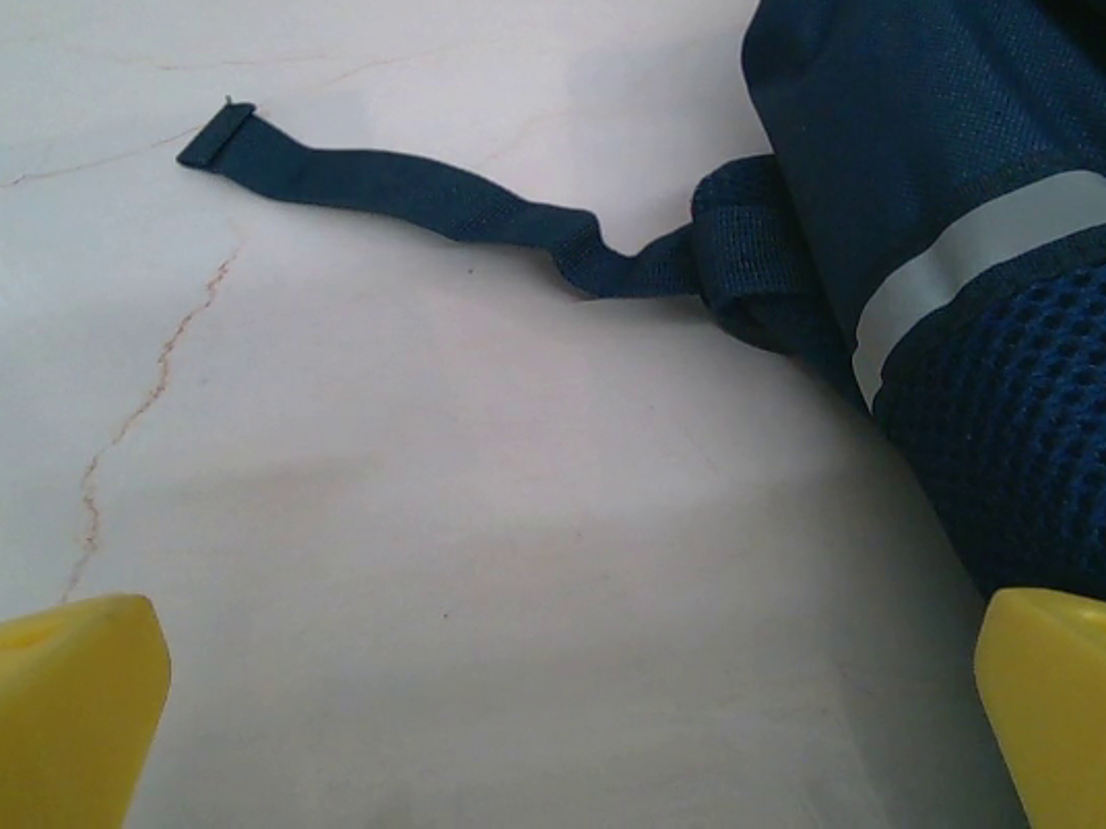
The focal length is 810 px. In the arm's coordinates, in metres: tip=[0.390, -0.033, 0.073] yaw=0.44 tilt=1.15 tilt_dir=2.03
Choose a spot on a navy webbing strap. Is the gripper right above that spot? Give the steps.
Navy webbing strap: pixel (741, 256)
Where the gripper would land: (588, 754)
Offset right in the image ≈ 0.036 m
Offset up in the image ≈ 0.089 m
Image right, in the arm's axes = (cos(yaw), sin(yaw)) = (cos(0.44), sin(0.44)) = (0.905, 0.426)
Image up, in the arm's axes = (-sin(yaw), cos(yaw)) = (-0.426, 0.905)
Move = offset right * image right + offset up * image up = 0.036 * (0.905, 0.426) + 0.089 * (-0.426, 0.905) = (-0.005, 0.096) m
New position = tip + move = (0.390, -0.033) + (-0.005, 0.096) = (0.385, 0.063) m
Length of the move = sqrt((-0.005)^2 + 0.096^2) = 0.096 m
Lined up (within 0.02 m)? 0.096 >= 0.02, so no
